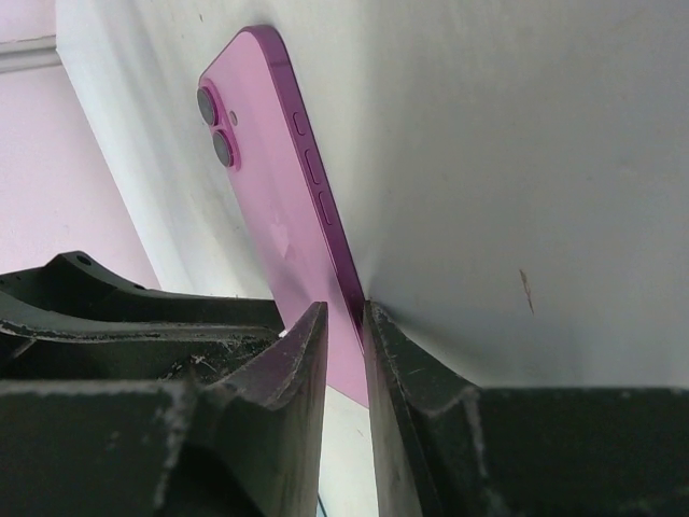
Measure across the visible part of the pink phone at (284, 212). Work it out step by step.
Physical size: about 15.2 cm
Edges: (231, 42), (342, 393)
Size in the image = sqrt((342 - 231)^2 + (393 - 42)^2) = 368 px
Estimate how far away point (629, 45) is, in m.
0.069
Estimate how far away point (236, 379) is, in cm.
8.0
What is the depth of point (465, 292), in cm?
12.1
